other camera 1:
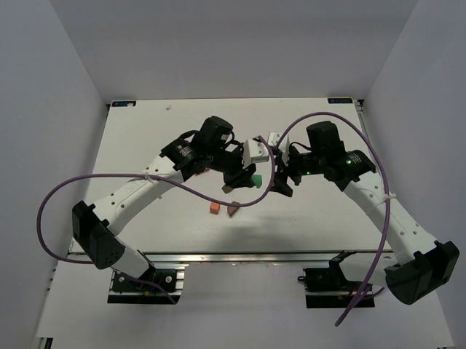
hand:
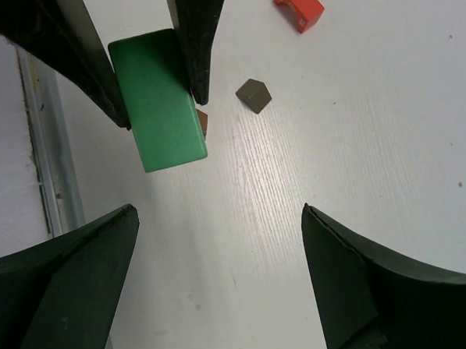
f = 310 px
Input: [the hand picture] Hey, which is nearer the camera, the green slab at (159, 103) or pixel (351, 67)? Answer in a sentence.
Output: The green slab at (159, 103) is closest.
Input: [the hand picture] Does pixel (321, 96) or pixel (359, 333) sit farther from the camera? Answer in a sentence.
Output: Pixel (321, 96), it's more distant.
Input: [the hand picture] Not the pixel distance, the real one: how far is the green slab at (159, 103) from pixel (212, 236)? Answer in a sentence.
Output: That's roughly 10.3 inches.
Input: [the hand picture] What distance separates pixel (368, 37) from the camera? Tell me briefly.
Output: Depth: 16.4 inches.
